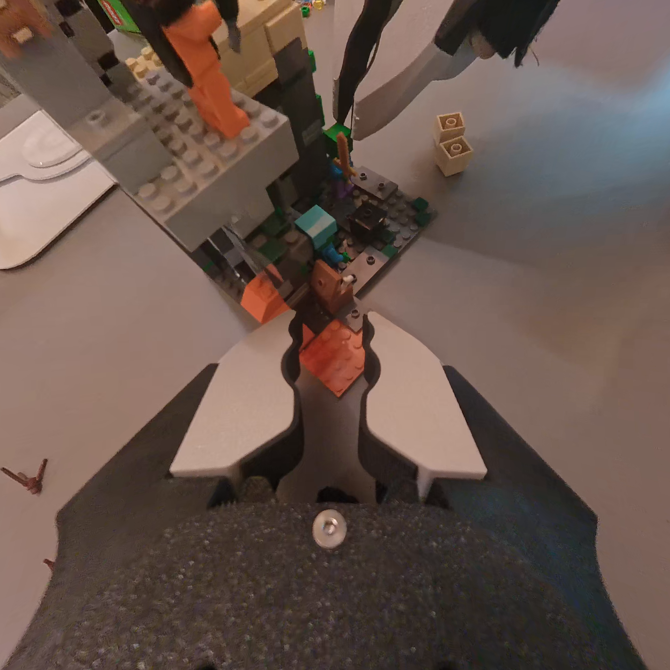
- Give me the range from the camera to pixel <566, 116>. Round it.
- approximately 8 in
- Give me the range from the camera to pixel <386, 299>. Round it.
- approximately 7 in
- Give me the range from the camera to pixel <412, 238>. Round it.
- approximately 7 in
- Give me the range from the camera to pixel <237, 299>. Round it.
- approximately 7 in
- Give me the range from the camera to pixel <564, 313>. Round it.
- approximately 6 in
- Give me the range from the camera to pixel <245, 185>. Round it.
- approximately 3 in
